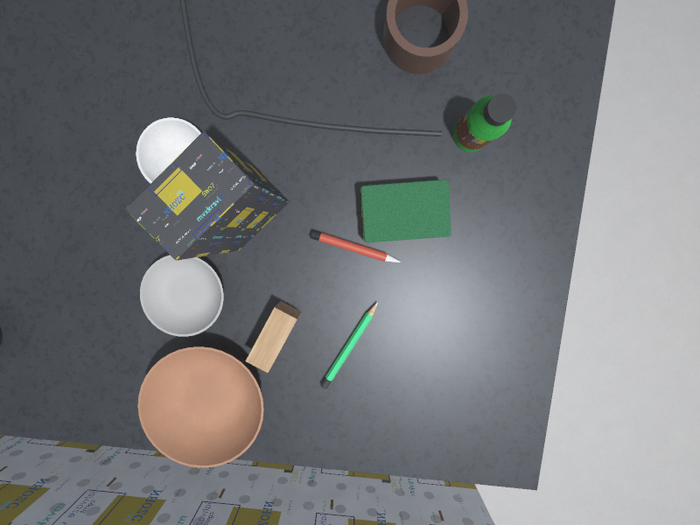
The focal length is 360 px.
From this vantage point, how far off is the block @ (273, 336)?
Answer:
459 mm.
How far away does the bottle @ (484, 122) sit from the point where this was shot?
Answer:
397 mm.
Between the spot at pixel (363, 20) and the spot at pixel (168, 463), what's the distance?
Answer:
855 mm.
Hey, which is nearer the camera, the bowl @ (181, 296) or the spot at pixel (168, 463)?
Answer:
The bowl @ (181, 296).
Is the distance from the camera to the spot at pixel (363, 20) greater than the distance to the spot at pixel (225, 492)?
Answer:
No.
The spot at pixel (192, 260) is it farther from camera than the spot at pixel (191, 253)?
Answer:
Yes.
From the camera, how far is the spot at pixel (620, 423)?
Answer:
1315 mm.
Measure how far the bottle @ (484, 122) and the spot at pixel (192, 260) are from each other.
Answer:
394 mm.
